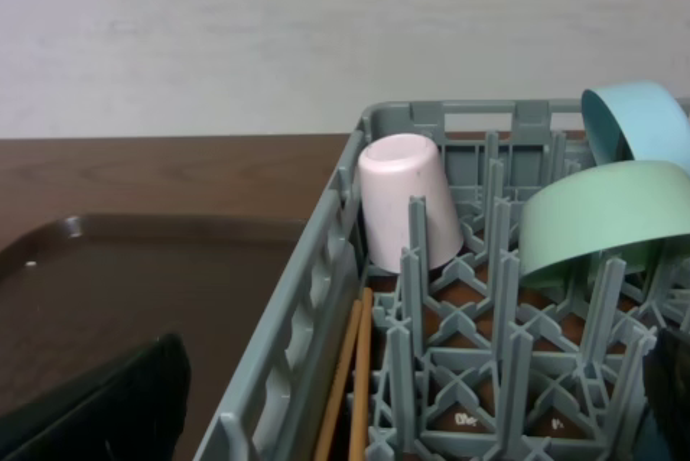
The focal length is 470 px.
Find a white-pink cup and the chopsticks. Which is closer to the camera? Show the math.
White-pink cup: at (402, 200), depth ~ 32.0 cm
Chopsticks: at (361, 375), depth ~ 26.4 cm
Compare the depths: 26.4 < 32.0
Closer: chopsticks
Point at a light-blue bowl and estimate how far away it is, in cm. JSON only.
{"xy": [643, 117], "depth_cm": 32.1}
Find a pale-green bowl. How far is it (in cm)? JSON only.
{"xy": [617, 223], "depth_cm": 23.4}
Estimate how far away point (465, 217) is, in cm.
42.0
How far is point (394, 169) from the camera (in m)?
0.315
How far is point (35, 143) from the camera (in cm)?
64.4
